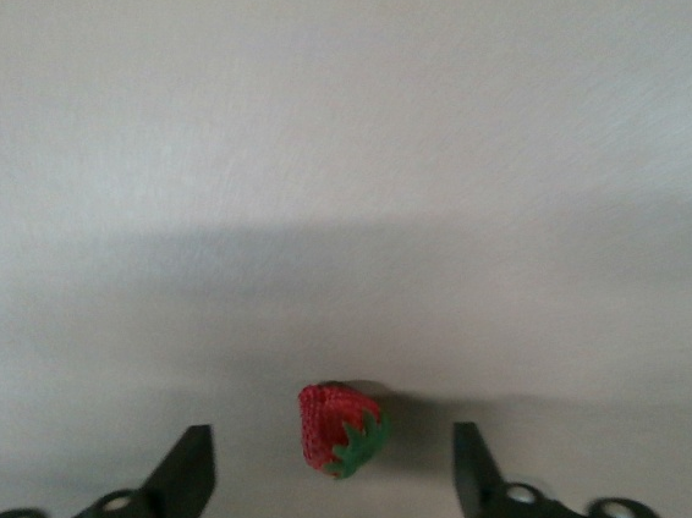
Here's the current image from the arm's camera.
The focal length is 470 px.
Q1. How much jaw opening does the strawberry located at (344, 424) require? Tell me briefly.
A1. roughly 33 millimeters

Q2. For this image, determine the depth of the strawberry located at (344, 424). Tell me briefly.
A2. Its depth is about 171 millimeters.

